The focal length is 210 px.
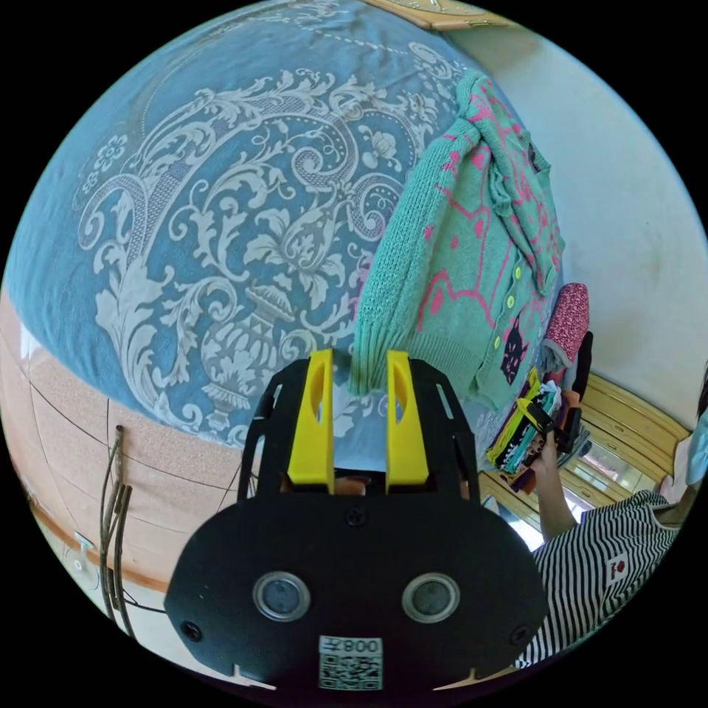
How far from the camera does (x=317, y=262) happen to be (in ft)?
0.637

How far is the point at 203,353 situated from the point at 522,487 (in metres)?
1.198

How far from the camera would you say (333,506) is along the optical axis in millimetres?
50

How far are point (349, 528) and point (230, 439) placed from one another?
8.56 inches

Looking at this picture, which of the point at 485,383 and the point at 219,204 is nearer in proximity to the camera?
the point at 219,204

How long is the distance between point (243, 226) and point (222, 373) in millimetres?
141

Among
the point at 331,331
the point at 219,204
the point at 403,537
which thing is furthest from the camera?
the point at 331,331

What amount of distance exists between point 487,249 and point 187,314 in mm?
458

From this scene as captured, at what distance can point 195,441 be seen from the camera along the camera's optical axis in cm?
75.3

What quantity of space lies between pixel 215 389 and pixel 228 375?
0.80 inches

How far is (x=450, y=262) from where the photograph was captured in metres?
0.270

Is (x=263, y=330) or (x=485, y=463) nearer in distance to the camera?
(x=263, y=330)

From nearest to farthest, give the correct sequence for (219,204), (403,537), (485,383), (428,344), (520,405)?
1. (403,537)
2. (219,204)
3. (428,344)
4. (485,383)
5. (520,405)

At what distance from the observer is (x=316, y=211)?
0.173 metres

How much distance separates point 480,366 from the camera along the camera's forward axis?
40.9 centimetres

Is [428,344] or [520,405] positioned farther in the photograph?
[520,405]

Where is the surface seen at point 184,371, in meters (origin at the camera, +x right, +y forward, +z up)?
(-0.165, 0.157, -0.011)

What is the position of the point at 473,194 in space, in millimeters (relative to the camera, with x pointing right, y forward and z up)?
(192, 237, 269)

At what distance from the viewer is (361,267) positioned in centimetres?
22.0

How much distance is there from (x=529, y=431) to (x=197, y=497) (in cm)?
180.5

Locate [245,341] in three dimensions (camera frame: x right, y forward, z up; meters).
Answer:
(-0.107, 0.183, 0.018)

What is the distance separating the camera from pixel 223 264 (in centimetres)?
15.0

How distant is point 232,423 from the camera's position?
19.5cm
